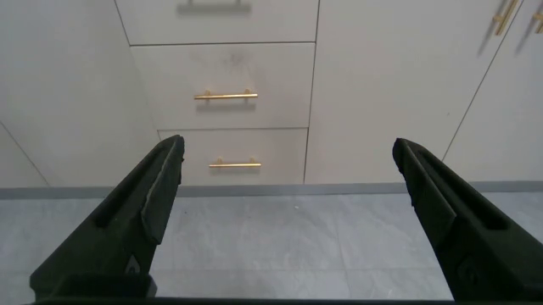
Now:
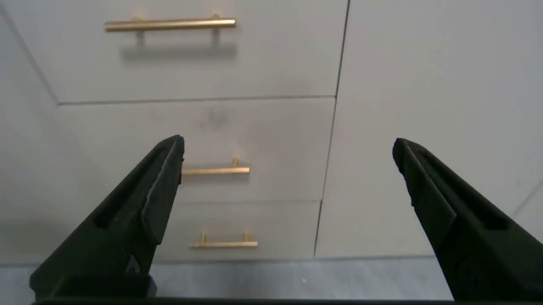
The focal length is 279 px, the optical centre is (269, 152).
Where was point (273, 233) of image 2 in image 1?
[272, 160]
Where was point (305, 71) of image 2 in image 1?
[292, 23]
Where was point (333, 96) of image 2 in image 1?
[313, 41]
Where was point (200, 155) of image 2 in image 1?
[221, 87]
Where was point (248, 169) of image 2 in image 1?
[255, 96]
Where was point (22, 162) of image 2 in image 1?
[98, 91]
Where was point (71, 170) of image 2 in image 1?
[131, 99]
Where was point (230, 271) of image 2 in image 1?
[237, 201]
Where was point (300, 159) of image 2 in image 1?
[291, 91]
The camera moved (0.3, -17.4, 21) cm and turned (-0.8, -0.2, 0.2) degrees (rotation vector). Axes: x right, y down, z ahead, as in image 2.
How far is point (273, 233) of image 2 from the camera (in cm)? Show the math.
In image 1: (272, 160)
Lens distortion: small
Corrected for the turn = (272, 160) rotated by (0.8, 0.2, -0.2) degrees = (273, 156)
Parallax in y = 156 − 233 = -77 px
Pixels from centre = 156 − 152 = 4 px
Depth = (focal length × move down − pixels from centre × move ahead) / parallax = (279 × (-17.4) − 4 × 21) / (-77) = (-4854.6 − 84) / (-77) = -4938.6 / (-77) = 64.1 cm
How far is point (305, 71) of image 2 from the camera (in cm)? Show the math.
In image 1: (292, 23)
Lens distortion: small
Corrected for the turn = (292, 23) rotated by (0.8, 0.2, -0.2) degrees = (293, 18)
Parallax in y = 18 − 71 = -53 px
Pixels from centre = 18 − 152 = -134 px
Depth = (focal length × move down − pixels from centre × move ahead) / parallax = (279 × (-17.4) − (-134) × 21) / (-53) = (-4854.6 − (-2814)) / (-53) = -2040.6 / (-53) = 38.5 cm
